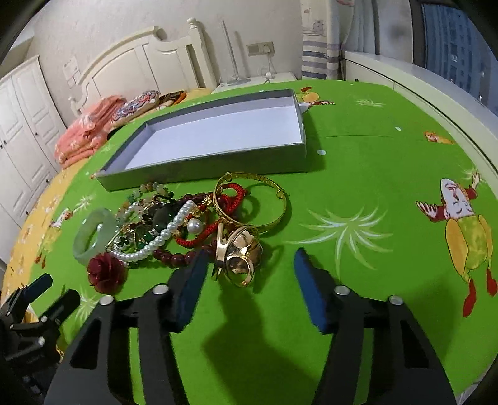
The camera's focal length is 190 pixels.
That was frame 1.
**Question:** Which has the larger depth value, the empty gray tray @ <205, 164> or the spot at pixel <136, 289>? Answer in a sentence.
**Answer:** The empty gray tray @ <205, 164> lies farther out.

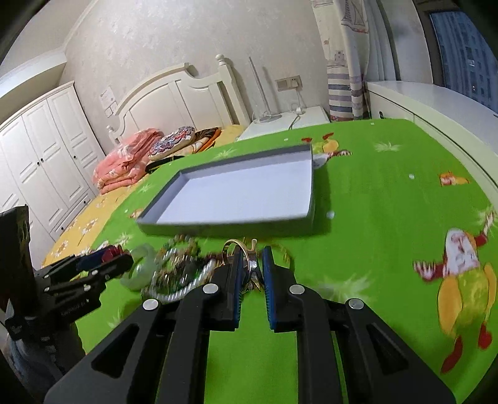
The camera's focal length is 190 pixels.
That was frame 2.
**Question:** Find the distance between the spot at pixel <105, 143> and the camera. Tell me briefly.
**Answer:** 182.5 cm.

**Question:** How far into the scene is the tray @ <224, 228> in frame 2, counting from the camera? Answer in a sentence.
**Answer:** The camera is 22.9 cm from the tray @ <224, 228> in frame 2.

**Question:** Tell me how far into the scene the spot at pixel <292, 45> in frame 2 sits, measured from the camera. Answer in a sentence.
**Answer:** Its depth is about 89.9 cm.

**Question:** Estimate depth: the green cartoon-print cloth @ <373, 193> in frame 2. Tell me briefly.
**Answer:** About 20.8 cm from the camera.

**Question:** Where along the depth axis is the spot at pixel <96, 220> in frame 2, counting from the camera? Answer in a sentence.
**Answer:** It's roughly 100.9 cm from the lens.

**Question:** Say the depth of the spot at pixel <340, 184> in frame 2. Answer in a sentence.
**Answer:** Its depth is about 24.3 cm.

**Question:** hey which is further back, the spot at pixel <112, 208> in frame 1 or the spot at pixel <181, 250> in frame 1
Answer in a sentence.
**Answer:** The spot at pixel <112, 208> in frame 1 is farther.

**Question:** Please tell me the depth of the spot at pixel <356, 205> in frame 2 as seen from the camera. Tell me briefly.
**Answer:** Close to 20.5 cm.

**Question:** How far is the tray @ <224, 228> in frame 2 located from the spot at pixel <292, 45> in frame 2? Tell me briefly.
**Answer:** 129.3 cm

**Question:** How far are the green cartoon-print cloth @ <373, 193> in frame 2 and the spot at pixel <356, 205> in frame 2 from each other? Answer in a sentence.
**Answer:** I'd say 3.3 cm.

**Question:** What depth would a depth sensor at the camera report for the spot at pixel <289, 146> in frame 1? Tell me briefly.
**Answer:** 16.0 cm or so.

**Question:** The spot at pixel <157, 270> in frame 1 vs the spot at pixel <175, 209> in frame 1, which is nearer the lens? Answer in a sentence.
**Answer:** The spot at pixel <157, 270> in frame 1 is nearer the lens.

